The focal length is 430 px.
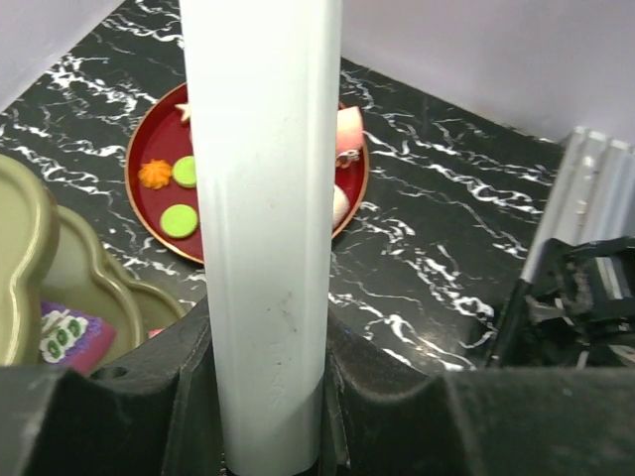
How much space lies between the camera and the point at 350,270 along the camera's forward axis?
1.673ft

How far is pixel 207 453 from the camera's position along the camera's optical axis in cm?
8.6

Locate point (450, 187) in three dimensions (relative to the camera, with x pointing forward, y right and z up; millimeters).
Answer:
(575, 170, 64)

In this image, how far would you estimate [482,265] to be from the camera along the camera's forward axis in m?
0.532

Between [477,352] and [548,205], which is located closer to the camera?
[477,352]

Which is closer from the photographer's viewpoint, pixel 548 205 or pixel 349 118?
pixel 349 118

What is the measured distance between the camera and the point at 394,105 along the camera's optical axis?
62.6 cm

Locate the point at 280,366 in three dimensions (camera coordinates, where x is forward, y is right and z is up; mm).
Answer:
(80, -7, -24)

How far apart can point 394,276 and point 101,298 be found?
0.320 meters

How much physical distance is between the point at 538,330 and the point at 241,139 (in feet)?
1.642

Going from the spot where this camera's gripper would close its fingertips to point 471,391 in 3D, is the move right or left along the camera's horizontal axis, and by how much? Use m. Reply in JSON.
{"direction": "right", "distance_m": 0.030}

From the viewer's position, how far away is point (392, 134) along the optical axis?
1.978 ft

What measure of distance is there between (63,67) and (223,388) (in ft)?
2.270

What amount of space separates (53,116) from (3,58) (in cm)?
10.0

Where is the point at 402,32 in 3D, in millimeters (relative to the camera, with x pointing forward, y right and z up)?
(617, 117, 289)

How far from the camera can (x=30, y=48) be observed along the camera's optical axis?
57.2 cm

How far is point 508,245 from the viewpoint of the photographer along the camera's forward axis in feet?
1.792

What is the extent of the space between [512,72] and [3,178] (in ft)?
1.979

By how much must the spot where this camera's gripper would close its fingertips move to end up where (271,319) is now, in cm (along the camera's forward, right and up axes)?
(-7.2, 1.0, 0.5)

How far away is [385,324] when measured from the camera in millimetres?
487

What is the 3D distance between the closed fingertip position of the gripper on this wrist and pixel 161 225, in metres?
0.394

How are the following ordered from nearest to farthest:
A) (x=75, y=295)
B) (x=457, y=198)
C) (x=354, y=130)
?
(x=75, y=295)
(x=354, y=130)
(x=457, y=198)

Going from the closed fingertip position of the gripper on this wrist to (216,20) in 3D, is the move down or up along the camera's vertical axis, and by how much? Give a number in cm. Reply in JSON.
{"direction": "up", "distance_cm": 4.7}

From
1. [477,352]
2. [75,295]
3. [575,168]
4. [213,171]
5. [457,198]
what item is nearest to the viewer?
[213,171]

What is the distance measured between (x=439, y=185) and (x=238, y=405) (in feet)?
1.734

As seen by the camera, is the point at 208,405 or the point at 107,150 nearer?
the point at 208,405

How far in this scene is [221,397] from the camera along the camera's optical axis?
8.6 cm
